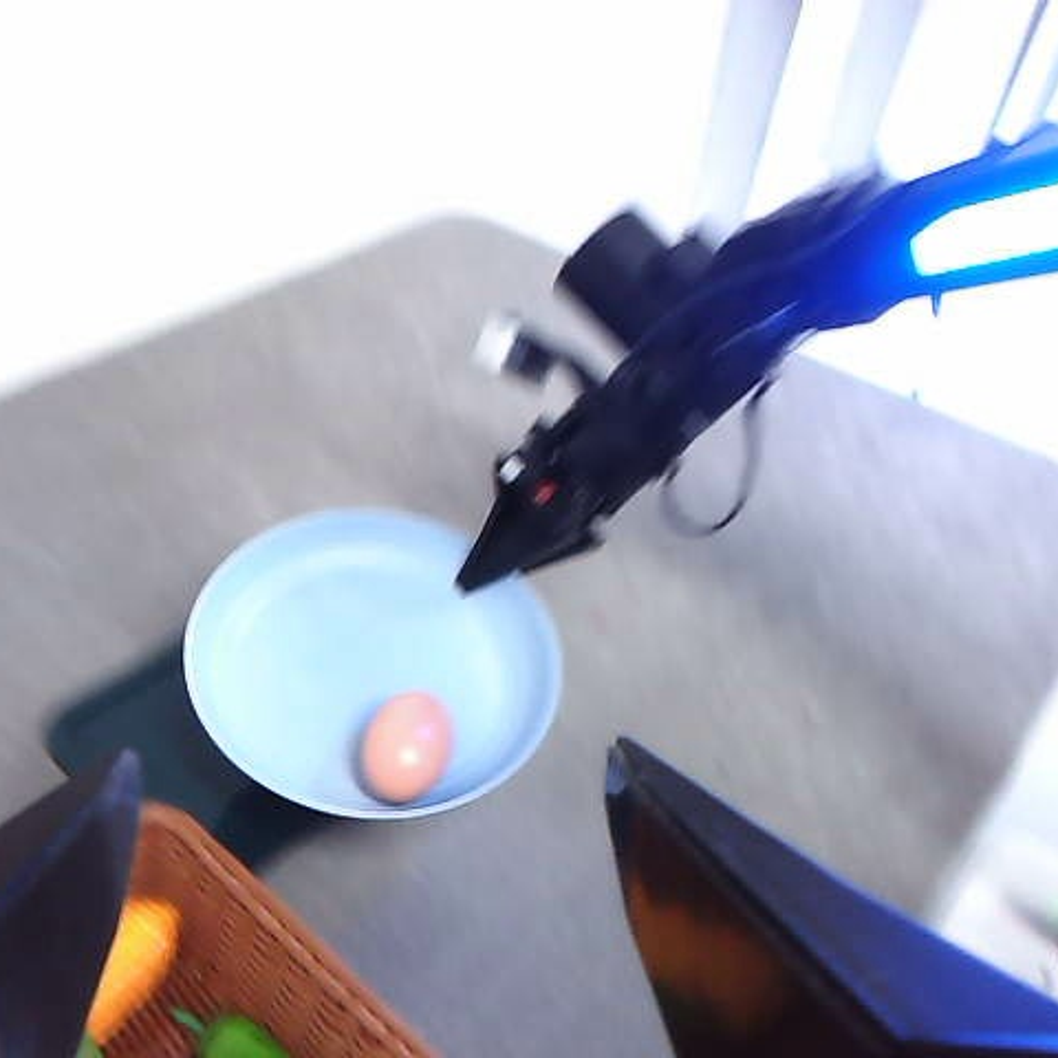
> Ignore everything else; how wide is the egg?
4.9cm
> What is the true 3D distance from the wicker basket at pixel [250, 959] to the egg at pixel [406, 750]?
13.4cm
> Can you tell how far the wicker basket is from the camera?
47.3cm
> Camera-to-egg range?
54.9cm
